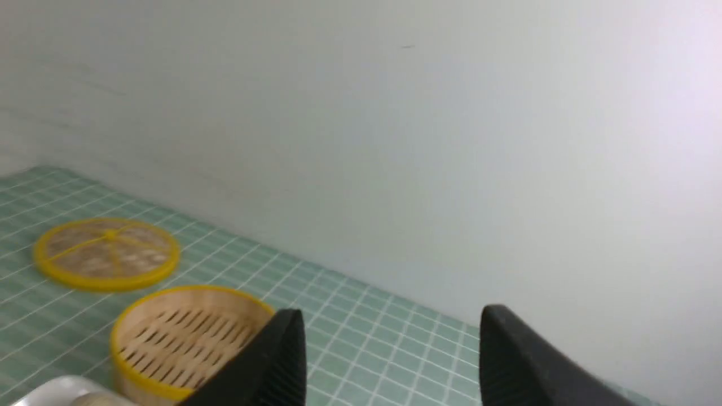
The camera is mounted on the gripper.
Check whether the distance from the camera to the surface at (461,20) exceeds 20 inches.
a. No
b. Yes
b. Yes
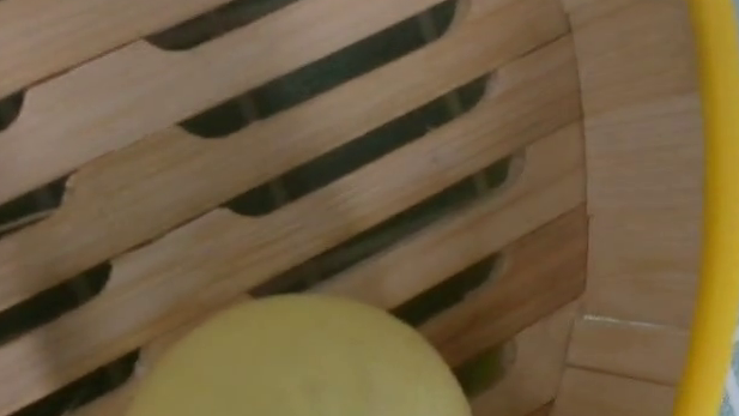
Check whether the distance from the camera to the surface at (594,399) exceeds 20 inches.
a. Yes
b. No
b. No
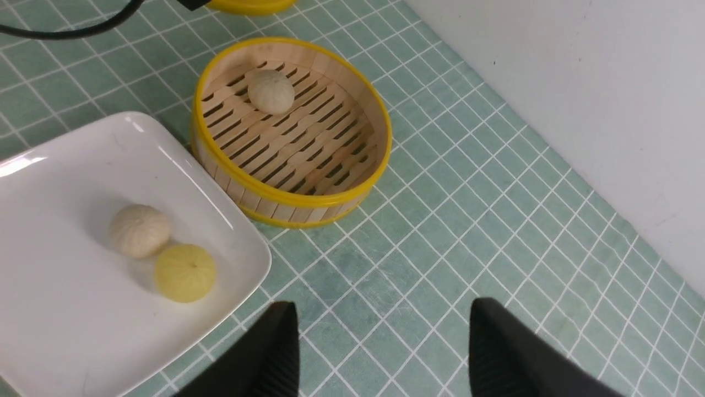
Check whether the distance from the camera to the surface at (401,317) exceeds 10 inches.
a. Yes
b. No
a. Yes
